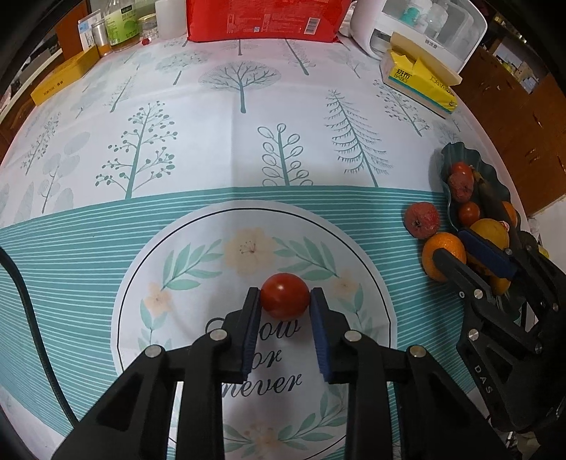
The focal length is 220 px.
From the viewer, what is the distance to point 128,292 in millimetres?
117

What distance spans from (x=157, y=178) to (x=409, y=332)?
230 millimetres

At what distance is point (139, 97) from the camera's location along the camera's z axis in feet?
0.575

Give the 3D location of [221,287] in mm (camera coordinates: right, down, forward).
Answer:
(-37, 30, 129)

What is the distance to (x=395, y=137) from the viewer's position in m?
0.204

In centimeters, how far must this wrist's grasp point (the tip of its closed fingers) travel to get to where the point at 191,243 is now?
6.7

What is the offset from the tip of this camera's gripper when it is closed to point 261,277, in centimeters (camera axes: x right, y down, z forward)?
(-1.3, -1.1, 0.4)

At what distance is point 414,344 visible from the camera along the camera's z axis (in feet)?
0.437

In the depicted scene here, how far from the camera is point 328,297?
5.38 inches

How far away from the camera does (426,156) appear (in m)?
0.205

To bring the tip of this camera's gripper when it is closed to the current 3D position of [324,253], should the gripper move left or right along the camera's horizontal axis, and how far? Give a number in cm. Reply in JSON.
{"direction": "right", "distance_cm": 2.9}

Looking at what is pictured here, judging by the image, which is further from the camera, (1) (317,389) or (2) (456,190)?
(2) (456,190)

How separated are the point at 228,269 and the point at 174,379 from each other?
78 millimetres

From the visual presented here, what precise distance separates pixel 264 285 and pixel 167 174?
0.373 feet

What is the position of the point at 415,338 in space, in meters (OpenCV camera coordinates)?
(0.105, 0.077, 0.135)

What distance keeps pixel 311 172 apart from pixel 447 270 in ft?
0.418

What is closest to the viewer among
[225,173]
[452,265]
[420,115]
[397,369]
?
[397,369]

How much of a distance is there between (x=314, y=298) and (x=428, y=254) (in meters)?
0.104

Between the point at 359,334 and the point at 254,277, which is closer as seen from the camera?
the point at 359,334

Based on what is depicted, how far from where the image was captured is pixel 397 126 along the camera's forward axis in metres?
0.214

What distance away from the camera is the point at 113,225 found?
0.421 feet

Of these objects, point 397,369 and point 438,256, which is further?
point 438,256

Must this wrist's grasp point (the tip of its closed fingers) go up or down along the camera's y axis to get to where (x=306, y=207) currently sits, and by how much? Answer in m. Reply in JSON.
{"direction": "up", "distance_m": 0.058}

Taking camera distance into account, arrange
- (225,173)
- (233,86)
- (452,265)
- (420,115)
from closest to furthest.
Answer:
(452,265) < (225,173) < (233,86) < (420,115)

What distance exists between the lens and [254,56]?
0.226 metres

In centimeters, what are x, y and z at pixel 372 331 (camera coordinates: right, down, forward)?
(6.3, 6.4, 13.3)

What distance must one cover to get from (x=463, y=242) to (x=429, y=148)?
152mm
